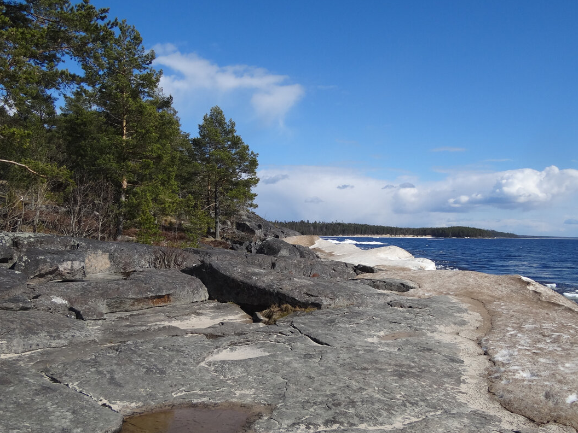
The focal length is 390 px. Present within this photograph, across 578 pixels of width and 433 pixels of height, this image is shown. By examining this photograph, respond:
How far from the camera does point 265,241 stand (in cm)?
2717

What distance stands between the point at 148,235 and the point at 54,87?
742 centimetres

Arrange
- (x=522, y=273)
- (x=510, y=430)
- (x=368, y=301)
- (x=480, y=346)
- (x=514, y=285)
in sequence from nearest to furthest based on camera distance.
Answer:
1. (x=510, y=430)
2. (x=480, y=346)
3. (x=368, y=301)
4. (x=514, y=285)
5. (x=522, y=273)

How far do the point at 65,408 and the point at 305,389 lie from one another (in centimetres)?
272

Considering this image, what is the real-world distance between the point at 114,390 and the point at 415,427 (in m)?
3.52

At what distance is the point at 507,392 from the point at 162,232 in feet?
71.5

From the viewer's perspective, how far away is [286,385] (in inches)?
200

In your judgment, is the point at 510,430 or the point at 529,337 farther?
the point at 529,337

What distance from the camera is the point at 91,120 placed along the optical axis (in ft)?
80.6

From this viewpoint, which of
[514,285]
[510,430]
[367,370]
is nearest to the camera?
[510,430]

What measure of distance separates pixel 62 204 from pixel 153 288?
15574mm

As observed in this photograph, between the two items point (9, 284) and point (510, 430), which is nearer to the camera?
point (510, 430)

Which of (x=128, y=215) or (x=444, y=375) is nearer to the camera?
(x=444, y=375)

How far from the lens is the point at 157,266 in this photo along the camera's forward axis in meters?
13.1

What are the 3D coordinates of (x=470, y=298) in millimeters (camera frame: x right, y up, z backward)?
(5296, -2390, -11535)

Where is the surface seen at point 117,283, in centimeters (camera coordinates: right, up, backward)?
(-435, -170, -974)

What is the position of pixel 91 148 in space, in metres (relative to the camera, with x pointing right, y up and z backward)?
(-11.10, 3.79, -21.62)

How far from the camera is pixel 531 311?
9280 mm

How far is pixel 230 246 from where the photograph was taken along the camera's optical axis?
98.5ft

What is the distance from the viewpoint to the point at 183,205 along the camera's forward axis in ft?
81.9

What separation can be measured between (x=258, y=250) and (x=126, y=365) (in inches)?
831

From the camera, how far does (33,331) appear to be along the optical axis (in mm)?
6409

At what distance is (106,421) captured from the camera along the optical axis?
3.98 m
